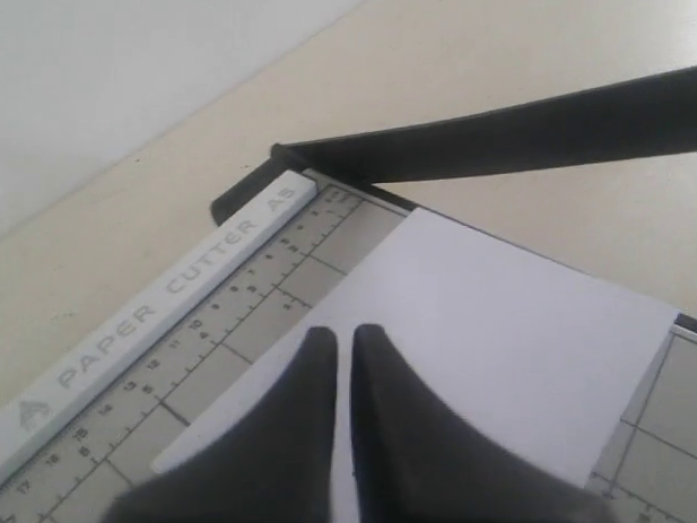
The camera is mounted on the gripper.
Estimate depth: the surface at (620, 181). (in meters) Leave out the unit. 0.29
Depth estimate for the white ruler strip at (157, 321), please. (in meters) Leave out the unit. 0.21
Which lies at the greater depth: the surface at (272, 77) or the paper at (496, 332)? surface at (272, 77)
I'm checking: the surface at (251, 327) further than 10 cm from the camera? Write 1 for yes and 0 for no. 1
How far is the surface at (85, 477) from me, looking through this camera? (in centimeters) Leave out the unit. 17
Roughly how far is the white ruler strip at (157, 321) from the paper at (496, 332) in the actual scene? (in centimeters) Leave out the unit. 12
